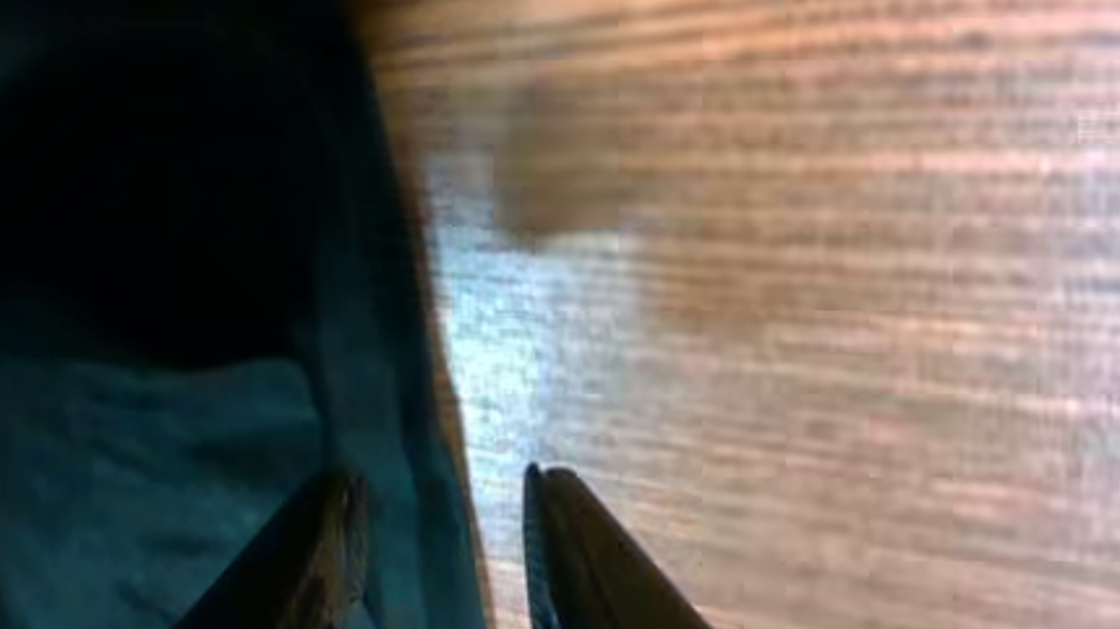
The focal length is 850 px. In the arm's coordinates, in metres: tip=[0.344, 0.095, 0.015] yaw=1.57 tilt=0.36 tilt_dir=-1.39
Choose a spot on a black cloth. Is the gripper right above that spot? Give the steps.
Black cloth: pixel (84, 249)
Where the gripper would land: (510, 359)
Gap right in the image ≈ -0.071 m
Gap up in the image ≈ 0.003 m
Image right, in the arm's axes = (cos(yaw), sin(yaw)) = (cos(1.57), sin(1.57)) = (0.001, 1.000)
Image up, in the arm's axes = (-sin(yaw), cos(yaw)) = (-1.000, 0.001)
Move = gap right · image right + gap up · image up = -0.071 · (0.001, 1.000) + 0.003 · (-1.000, 0.001) = (-0.003, -0.071) m
Goal = tip + move = (0.344, 0.095) + (-0.003, -0.071) = (0.341, 0.024) m
Distance to move = √((-0.003)² + (-0.071)²) = 0.071 m
Lined up (within 0.02 m)? 0.071 ≥ 0.02, so no
